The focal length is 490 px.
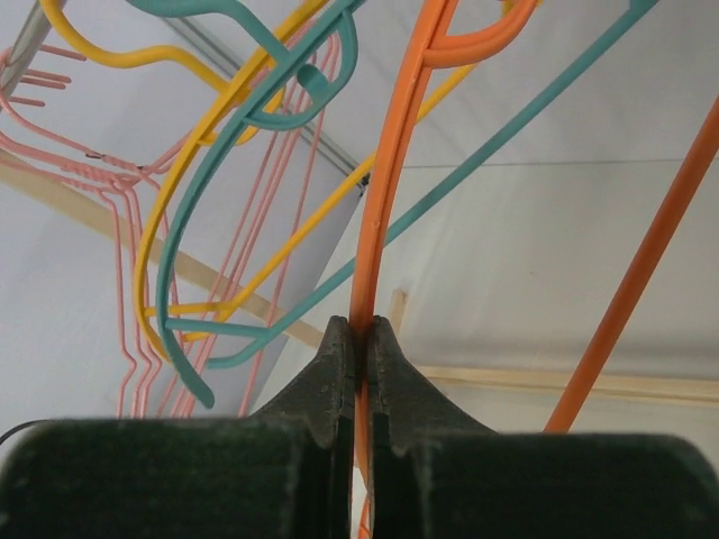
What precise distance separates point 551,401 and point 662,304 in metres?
0.159

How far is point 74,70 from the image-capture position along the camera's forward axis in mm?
741

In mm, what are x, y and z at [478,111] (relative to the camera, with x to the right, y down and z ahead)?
(169, -225, 685)

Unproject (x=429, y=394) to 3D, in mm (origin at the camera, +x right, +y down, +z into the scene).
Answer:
(13, 22, 87)

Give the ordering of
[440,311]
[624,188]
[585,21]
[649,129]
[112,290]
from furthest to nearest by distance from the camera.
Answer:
1. [112,290]
2. [440,311]
3. [624,188]
4. [649,129]
5. [585,21]

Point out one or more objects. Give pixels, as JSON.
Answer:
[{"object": "teal hanger", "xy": [170, 250]}, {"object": "orange hanger", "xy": [388, 168]}]

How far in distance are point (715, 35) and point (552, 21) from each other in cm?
14.6

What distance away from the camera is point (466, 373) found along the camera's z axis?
62.8 centimetres

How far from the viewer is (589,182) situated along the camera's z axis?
2.132ft

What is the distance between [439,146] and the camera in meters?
0.821

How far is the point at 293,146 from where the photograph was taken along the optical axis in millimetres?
988

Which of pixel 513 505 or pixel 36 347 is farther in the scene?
pixel 36 347

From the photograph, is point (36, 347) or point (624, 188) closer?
point (624, 188)

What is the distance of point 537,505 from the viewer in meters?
0.030

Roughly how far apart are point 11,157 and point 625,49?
1.915 feet

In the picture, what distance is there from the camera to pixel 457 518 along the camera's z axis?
3.0cm

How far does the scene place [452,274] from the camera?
74.5 cm

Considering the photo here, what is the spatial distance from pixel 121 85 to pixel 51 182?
16.61 inches
